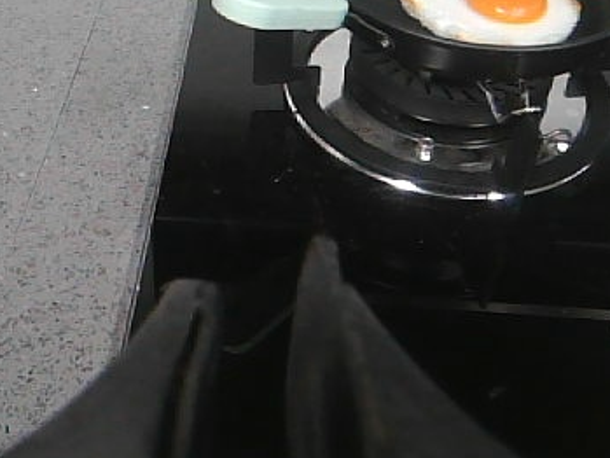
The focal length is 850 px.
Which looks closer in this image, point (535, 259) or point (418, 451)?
point (418, 451)

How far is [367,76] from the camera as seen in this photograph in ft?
1.438

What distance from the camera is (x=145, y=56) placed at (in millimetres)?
495

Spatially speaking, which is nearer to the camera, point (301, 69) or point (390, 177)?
point (390, 177)

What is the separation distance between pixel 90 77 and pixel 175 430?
1.370 ft

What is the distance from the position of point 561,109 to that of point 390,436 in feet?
1.352

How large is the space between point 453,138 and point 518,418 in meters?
0.147

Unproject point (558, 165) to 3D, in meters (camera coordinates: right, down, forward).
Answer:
(0.126, -0.032, 0.432)

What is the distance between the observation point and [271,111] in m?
0.461

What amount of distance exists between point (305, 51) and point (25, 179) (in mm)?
160

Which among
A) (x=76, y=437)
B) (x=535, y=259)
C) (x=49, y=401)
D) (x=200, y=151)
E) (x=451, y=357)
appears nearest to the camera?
(x=76, y=437)

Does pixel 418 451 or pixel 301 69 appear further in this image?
pixel 301 69

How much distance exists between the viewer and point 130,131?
0.446m

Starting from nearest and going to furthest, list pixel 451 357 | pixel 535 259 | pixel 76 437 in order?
pixel 76 437 < pixel 451 357 < pixel 535 259

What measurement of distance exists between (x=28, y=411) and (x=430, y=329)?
0.163 meters

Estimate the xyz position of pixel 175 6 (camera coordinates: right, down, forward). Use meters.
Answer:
(-0.083, -0.142, 0.535)

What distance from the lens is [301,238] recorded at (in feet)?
1.300

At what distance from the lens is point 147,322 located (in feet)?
0.354

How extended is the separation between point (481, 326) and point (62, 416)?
30.2cm

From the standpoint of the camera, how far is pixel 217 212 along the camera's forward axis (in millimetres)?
404

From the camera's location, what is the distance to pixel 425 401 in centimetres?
9.1

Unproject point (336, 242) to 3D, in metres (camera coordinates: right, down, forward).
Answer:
(0.014, 0.006, 0.394)

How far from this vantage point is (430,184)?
41.4cm
